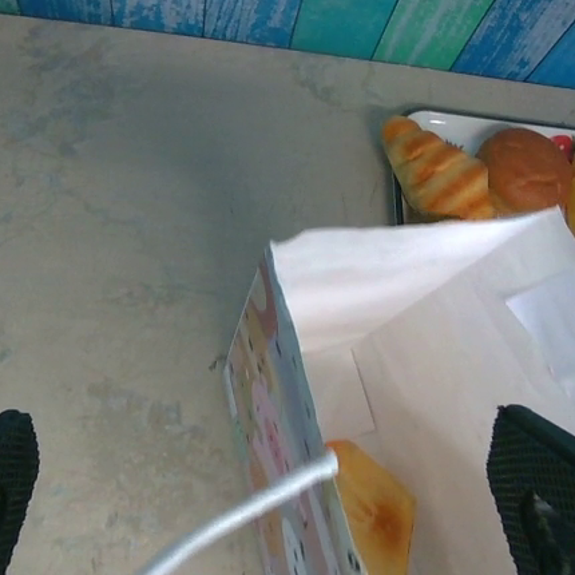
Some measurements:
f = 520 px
Input: Please say whether the bread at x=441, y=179 is narrow enough for gripper fingers that open to 2 in.
Output: Nope.
Input: one word, left or right: which side of the bread is the round brown bun on in the picture?
Output: right
